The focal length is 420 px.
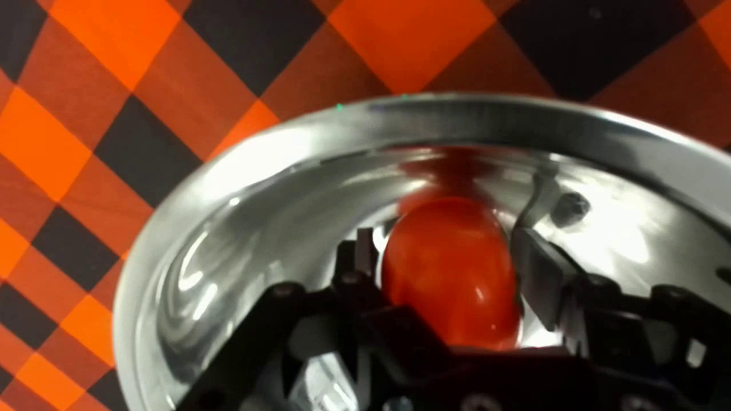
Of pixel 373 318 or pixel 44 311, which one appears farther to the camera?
pixel 44 311

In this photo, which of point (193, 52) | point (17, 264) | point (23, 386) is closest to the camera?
point (193, 52)

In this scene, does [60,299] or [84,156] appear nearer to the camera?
[84,156]

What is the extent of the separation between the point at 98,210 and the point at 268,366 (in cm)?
16.6

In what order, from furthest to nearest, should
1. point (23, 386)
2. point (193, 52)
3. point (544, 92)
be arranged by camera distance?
1. point (23, 386)
2. point (193, 52)
3. point (544, 92)

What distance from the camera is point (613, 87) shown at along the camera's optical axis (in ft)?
0.45

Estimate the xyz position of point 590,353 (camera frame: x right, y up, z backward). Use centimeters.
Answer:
(4.7, -3.1, -8.8)

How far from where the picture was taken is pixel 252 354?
93 millimetres

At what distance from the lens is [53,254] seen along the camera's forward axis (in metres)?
0.23

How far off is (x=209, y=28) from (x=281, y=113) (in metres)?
0.04

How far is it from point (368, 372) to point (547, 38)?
115 mm

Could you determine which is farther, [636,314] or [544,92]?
[544,92]

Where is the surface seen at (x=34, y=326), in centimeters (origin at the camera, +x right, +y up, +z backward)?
(-20.6, -7.5, -26.1)

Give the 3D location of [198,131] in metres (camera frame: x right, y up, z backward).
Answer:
(-0.071, 0.032, -0.177)

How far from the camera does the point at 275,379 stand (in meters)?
0.09

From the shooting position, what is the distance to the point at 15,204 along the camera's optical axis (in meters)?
0.22

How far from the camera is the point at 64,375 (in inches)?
10.91

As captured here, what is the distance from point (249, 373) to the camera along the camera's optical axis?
0.286 ft

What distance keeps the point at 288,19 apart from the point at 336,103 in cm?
3.3

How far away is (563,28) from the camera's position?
0.431ft

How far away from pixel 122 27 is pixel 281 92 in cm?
6.8

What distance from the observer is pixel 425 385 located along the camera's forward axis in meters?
0.08
